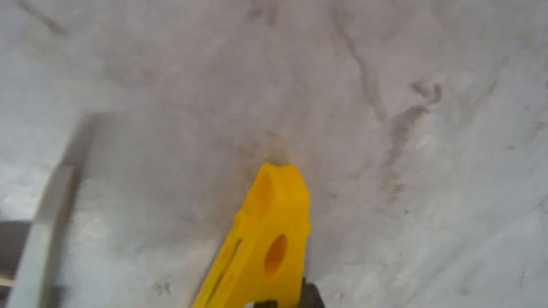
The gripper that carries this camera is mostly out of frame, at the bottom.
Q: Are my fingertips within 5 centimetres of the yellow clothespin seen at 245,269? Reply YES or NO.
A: YES
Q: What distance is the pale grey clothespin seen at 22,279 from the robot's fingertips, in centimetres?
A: 6.2 centimetres, roughly.
